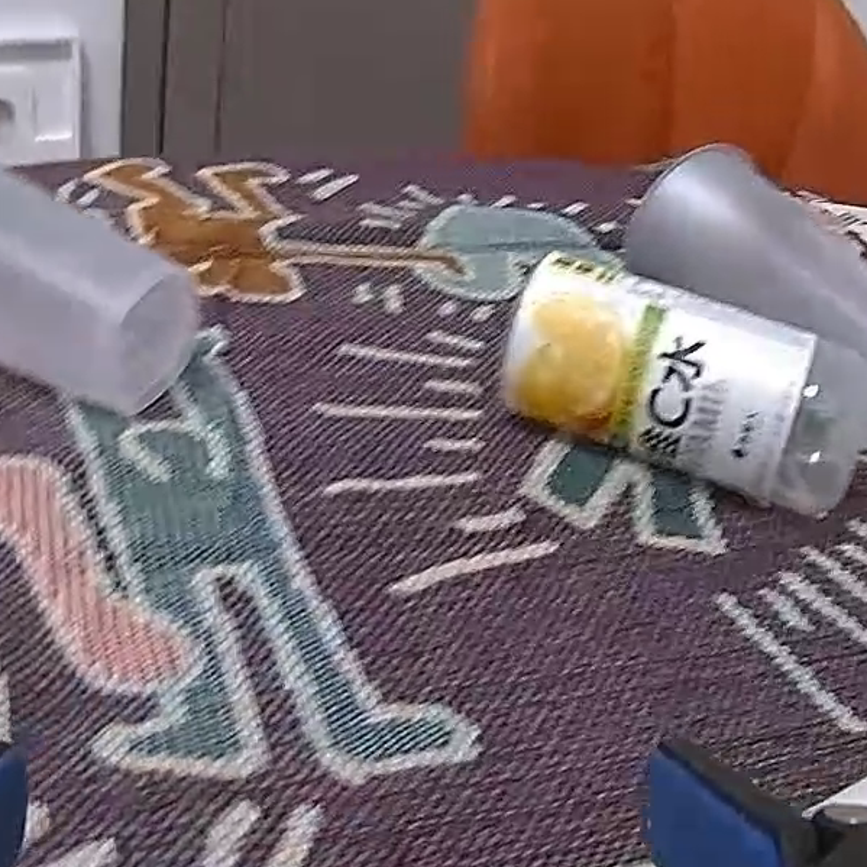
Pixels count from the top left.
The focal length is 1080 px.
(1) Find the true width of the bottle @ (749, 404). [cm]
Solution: 5.9 centimeters
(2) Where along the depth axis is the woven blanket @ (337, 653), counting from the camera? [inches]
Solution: 11.6 inches
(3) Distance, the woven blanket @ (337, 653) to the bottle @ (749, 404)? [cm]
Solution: 16.1 centimeters
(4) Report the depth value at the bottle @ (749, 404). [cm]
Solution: 33.9 centimeters
